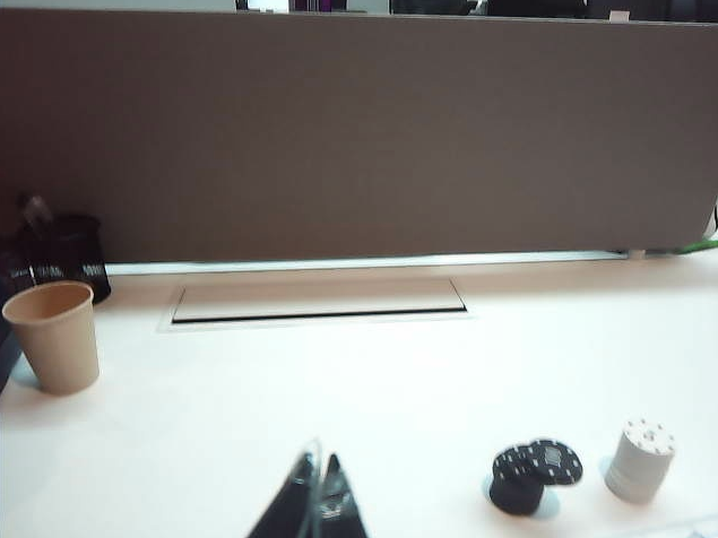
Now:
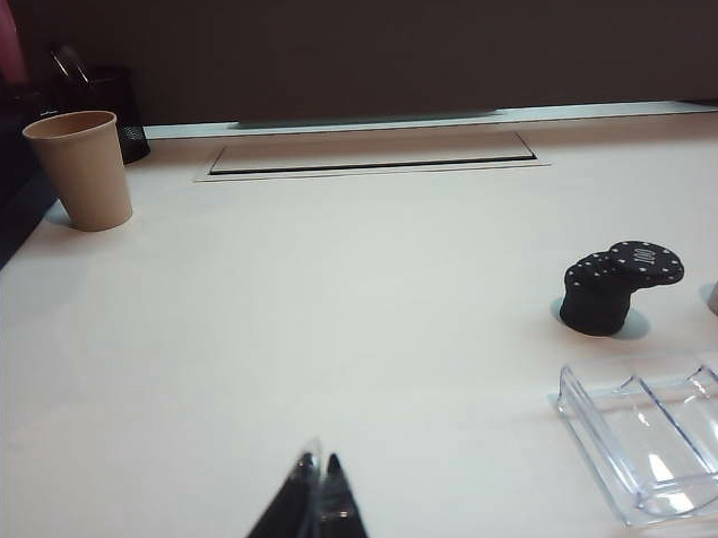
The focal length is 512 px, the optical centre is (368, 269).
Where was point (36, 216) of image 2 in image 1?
[4, 378]
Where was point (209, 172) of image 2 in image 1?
[172, 320]
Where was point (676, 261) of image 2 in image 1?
[576, 462]
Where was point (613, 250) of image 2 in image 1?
[529, 449]
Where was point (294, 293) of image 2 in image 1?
[260, 473]
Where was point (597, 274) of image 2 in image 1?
[517, 470]
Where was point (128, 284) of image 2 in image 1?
[101, 464]
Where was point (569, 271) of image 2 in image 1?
[496, 461]
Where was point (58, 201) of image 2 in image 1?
[23, 358]
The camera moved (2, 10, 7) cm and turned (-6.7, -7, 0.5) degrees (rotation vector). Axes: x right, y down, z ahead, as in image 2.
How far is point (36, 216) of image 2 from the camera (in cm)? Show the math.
Match in image 1: (4, 378)
Lens distortion: small
With the camera's turn undone = (4, 378) rotated by (6.7, 7, -0.5) degrees = (97, 314)
Shift in y = 314 − 216 = 98 px
Pixels from centre = 314 − 269 = 45 px
Depth = (focal length × move down − pixels from centre × move ahead) / shift = (512 × 10 − 45 × 7) / 98 = (5120 − 315) / 98 = 4805 / 98 = 49.0 cm
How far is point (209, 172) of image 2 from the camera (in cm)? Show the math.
Match in image 1: (172, 320)
Lens distortion: small
With the camera's turn undone = (172, 320) rotated by (6.7, 7, -0.5) degrees = (242, 260)
Shift in y = 260 − 172 = 88 px
Pixels from centre = 260 − 269 = -9 px
Depth = (focal length × move down − pixels from centre × move ahead) / shift = (512 × 10 − (-9) × 7) / 88 = (5120 − (-63)) / 88 = 5183 / 88 = 58.9 cm
